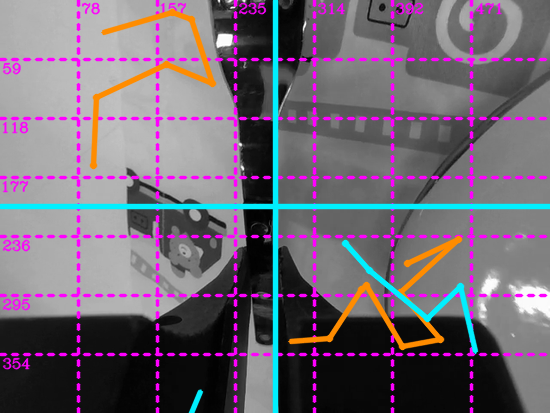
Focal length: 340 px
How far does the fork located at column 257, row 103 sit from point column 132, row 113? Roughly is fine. approx 119 mm
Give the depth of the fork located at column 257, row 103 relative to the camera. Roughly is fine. The fork located at column 257, row 103 sits about 102 mm away.
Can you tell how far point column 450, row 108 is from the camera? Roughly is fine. That's 114 mm.
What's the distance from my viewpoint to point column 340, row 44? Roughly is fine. I'd say 124 mm.
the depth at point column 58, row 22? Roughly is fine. The depth is 194 mm.
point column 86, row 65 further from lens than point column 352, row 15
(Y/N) Y
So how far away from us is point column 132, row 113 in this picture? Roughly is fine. It's roughly 191 mm from the lens.
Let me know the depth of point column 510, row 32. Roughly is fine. That's 99 mm.
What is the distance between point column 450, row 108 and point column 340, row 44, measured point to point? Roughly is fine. Somewhere around 45 mm.
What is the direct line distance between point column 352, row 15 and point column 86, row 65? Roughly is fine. 158 mm or so.
